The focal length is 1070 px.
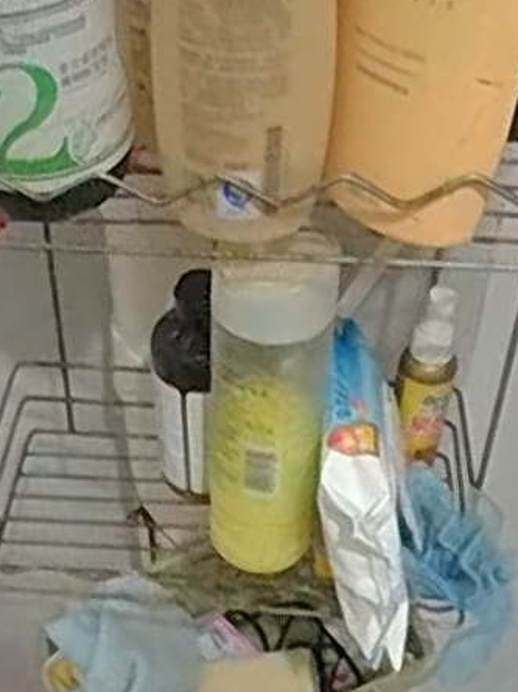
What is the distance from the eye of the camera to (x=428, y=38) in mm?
380

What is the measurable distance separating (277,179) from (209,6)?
76mm

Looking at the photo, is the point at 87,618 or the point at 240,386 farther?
the point at 87,618

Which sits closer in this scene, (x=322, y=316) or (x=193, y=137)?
(x=193, y=137)

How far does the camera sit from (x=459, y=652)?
1.840 ft

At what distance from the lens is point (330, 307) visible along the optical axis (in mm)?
499

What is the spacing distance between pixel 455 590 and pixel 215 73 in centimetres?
31.0

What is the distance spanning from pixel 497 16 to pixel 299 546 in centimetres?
32.1

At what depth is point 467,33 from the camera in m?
0.38

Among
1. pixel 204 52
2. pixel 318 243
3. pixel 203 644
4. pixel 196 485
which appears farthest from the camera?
pixel 203 644

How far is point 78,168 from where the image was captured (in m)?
0.43

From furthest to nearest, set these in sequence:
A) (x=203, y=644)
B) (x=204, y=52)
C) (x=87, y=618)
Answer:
(x=203, y=644)
(x=87, y=618)
(x=204, y=52)

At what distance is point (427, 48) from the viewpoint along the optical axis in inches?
15.10

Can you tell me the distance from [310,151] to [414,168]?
0.132 feet

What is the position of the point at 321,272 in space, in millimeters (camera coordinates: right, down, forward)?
(27, -32, 483)

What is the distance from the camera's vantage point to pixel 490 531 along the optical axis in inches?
21.37

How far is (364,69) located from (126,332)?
0.36m

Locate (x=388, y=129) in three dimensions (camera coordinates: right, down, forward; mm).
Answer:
(47, -80, 410)

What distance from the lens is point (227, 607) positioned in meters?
0.90

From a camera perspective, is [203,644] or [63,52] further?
[203,644]

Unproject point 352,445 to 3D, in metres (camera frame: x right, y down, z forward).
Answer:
(0.044, 0.048, 0.514)

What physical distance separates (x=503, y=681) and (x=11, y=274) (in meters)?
0.89

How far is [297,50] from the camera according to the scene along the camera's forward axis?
0.39m
